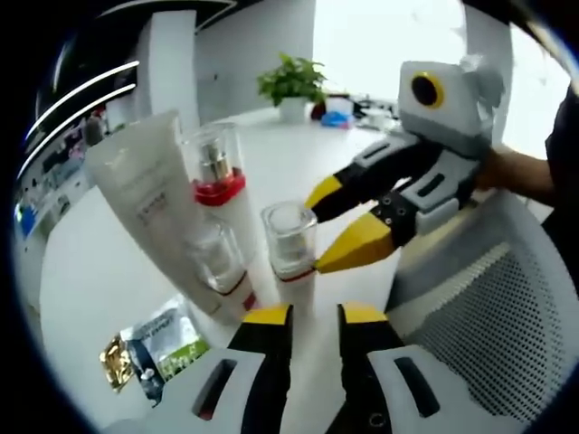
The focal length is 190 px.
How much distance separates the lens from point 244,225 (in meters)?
0.147

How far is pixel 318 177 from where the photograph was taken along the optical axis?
39.6cm

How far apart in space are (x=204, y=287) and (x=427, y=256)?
218 millimetres

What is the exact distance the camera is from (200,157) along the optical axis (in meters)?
0.102

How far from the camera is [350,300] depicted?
19.1 centimetres

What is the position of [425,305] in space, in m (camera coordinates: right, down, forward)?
(0.126, 0.088, 0.163)

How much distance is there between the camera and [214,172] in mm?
113

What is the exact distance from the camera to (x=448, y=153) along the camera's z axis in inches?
4.12

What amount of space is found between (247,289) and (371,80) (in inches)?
87.73

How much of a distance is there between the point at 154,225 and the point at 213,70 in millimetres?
3217

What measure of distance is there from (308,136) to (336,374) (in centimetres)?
68.1

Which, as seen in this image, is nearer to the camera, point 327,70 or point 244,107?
point 327,70

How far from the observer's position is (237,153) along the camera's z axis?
1.690 feet

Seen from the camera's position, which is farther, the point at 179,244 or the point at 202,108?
the point at 202,108

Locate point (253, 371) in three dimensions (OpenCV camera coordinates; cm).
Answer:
(-1.9, 5.1, 5.0)

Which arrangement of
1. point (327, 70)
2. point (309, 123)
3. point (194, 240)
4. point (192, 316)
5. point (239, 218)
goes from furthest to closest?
point (327, 70)
point (309, 123)
point (192, 316)
point (239, 218)
point (194, 240)

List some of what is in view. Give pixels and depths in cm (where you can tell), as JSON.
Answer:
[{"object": "tall bottle", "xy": [217, 180], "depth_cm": 11.6}, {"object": "grey mesh chair", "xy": [488, 307]}, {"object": "potted plant", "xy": [291, 81], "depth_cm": 68.3}, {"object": "white tube", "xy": [145, 193], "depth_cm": 7.2}]

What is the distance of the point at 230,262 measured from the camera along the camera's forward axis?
10.6 centimetres
